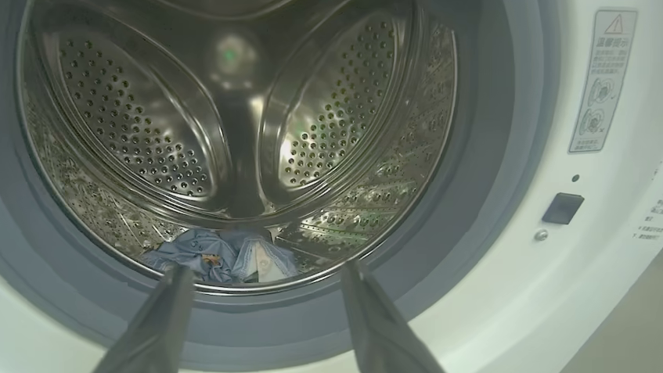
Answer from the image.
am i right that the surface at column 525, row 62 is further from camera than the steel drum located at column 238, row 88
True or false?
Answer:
false
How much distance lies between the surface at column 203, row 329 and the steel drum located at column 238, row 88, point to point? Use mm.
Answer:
304 millimetres
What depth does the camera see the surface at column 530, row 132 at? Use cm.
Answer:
22.6 centimetres
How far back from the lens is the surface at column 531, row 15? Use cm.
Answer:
19.1 centimetres
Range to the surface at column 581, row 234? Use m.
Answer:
0.276 metres
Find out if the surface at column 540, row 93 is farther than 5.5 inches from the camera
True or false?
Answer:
true
